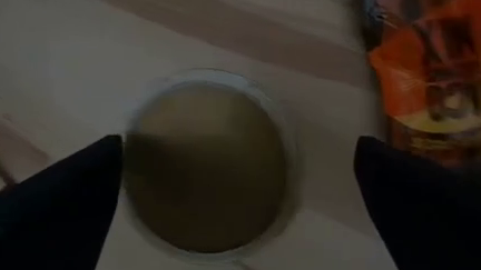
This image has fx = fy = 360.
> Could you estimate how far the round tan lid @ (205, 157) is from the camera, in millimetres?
100
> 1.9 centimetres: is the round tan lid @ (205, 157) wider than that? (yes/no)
Yes
